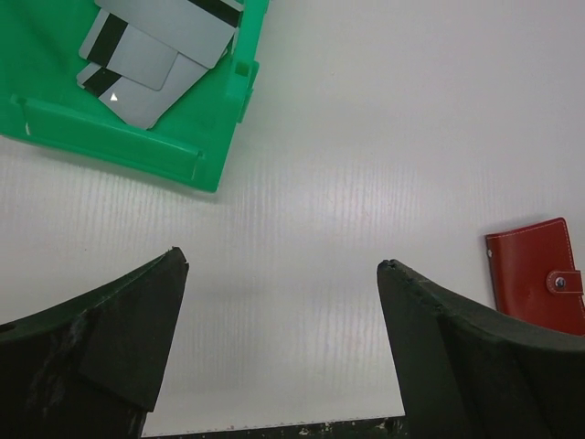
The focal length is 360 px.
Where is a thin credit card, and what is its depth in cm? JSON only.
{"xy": [114, 45], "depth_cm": 23.3}
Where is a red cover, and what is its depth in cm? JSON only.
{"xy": [535, 276], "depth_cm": 29.0}
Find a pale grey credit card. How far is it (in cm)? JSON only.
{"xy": [139, 104], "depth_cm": 23.5}
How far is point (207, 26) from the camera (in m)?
0.250
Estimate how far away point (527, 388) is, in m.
0.057
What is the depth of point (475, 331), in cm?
7.6
